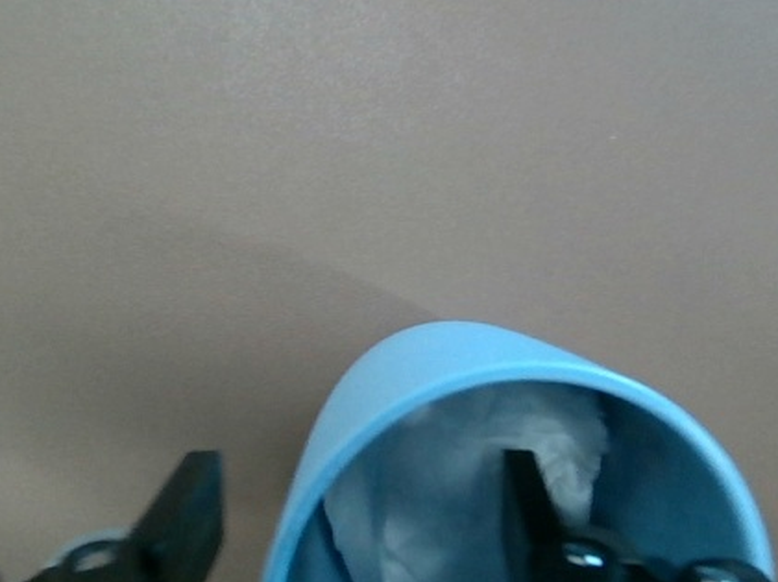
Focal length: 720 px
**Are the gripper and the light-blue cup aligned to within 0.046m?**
no

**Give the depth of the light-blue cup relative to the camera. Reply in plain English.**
Its depth is about 0.167m.

